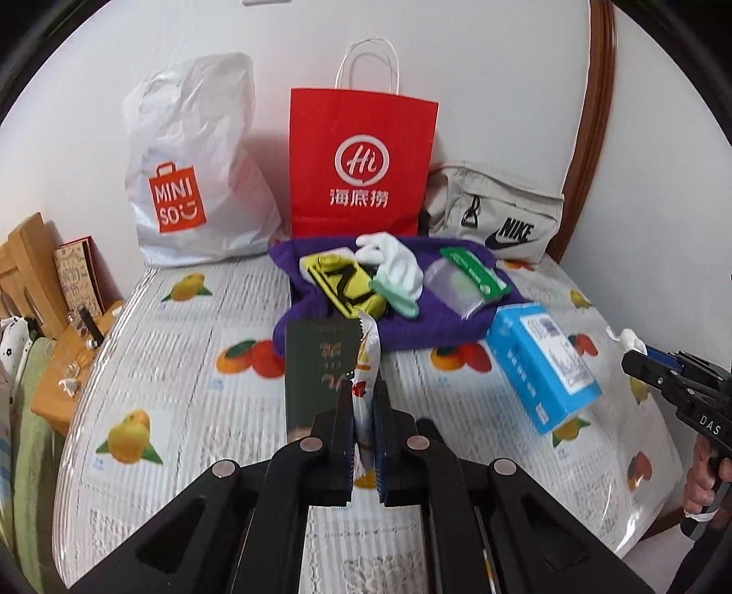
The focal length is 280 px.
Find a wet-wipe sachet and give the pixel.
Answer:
(366,361)

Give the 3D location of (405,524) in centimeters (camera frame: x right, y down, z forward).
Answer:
(3.7, 17.2, 18.6)

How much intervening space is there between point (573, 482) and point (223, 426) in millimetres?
376

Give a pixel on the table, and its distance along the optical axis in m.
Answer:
(151, 366), 0.260 m

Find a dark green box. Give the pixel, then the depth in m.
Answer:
(316, 366), 0.223 m

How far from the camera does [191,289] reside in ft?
1.186

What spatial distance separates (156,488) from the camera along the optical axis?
168mm

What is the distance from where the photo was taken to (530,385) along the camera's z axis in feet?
0.883

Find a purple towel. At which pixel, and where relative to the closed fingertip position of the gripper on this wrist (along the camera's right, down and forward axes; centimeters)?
(412, 326), offset (5.7, -2.5, 17.8)

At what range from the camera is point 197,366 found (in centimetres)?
27.3

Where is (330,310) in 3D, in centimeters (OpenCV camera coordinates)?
(-3.6, -0.8, 32.8)

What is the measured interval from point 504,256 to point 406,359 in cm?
36.7

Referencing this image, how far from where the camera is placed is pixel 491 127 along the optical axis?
18.50 inches

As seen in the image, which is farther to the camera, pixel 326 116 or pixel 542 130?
pixel 542 130

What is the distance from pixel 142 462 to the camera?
18.0 cm

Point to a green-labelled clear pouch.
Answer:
(462,279)

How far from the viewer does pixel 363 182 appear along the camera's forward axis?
41.7 cm

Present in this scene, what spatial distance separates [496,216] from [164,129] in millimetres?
561

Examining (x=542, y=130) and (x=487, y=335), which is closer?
(x=487, y=335)

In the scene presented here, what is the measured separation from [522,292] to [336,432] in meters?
0.492

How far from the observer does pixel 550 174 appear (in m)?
0.557

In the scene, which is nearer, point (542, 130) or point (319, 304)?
point (319, 304)

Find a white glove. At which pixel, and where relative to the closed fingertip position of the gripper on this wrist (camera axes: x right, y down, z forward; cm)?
(394, 267), offset (4.5, -10.3, 25.0)
